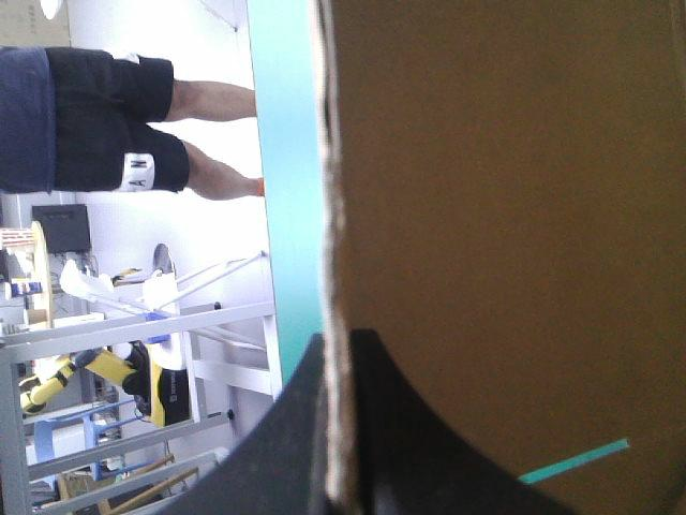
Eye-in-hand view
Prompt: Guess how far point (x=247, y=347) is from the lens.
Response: 2.47 meters

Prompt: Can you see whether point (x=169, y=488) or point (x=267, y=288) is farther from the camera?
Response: point (x=169, y=488)

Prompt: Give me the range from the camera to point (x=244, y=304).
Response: 2.58 meters

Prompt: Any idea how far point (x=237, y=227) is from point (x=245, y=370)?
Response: 0.68 meters

